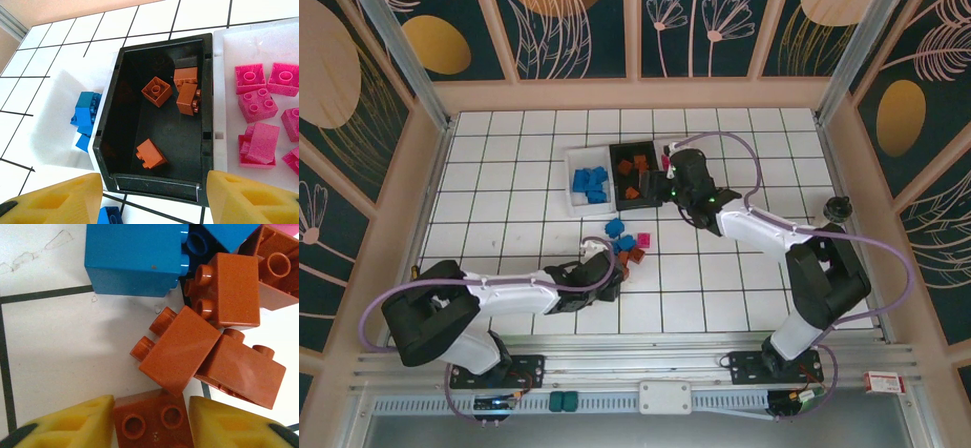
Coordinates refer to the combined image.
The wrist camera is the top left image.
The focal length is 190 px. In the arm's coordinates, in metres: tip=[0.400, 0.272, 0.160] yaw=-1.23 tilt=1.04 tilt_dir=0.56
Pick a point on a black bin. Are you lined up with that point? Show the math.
Black bin: pixel (158, 126)
Where the gripper would land if lowered straight down: (192, 200)
Offset right in the image ≈ -0.039 m
Offset up in the image ≈ 0.102 m
Image right, in the arm's axes = (cos(yaw), sin(yaw)) = (cos(-1.23), sin(-1.23)) = (0.334, -0.942)
Image up, in the arm's axes = (-sin(yaw), cos(yaw)) = (0.942, 0.334)
Move = offset right × image right + offset up × image up = -0.039 × (0.334, -0.942) + 0.102 × (0.942, 0.334) = (0.083, 0.071) m
Target = tip + move = (0.400, 0.272) + (0.083, 0.071) = (0.483, 0.343) m
Length of the move = √(0.083² + 0.071²) = 0.109 m
Lined up (within 0.02 m)? 0.109 ≥ 0.02, so no
